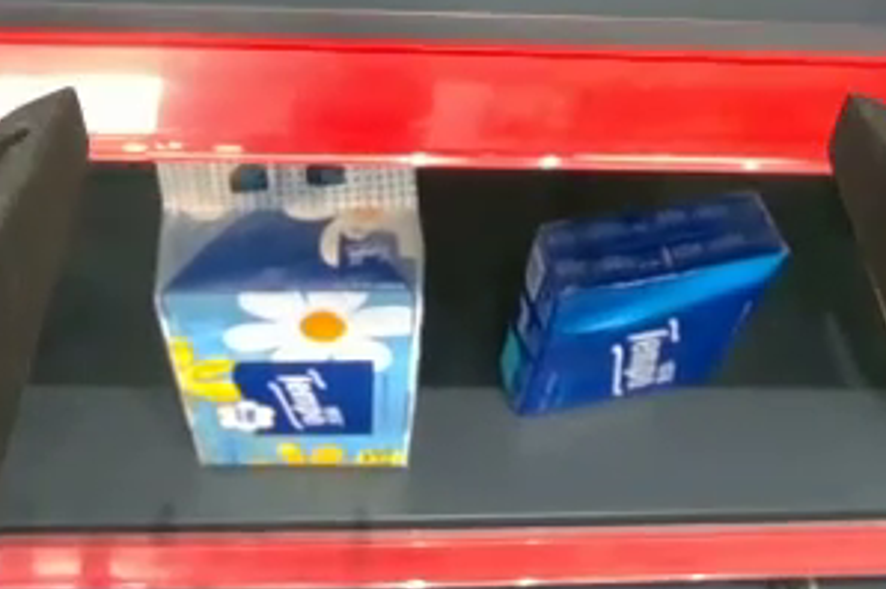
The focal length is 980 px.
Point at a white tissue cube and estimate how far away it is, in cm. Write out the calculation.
Pixel: (289, 352)
Opposite edges: (159, 315), (417, 315)
Apparent span = 417 - 159 = 258 px
Real span ≈ 13.5 cm
Distance = focal length × real span / apparent span = 980 × 13.5 / 258 = 51.3 cm
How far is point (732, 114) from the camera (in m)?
0.31
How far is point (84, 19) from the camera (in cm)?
30.5
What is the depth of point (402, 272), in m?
0.51
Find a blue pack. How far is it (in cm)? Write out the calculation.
Pixel: (634, 304)
Opposite edges: (516, 322), (774, 280)
Apparent span = √((774 - 516)² + (322 - 280)²) = 261 px
Real span ≈ 15.9 cm
Distance = focal length × real span / apparent span = 980 × 15.9 / 261 = 59.7 cm
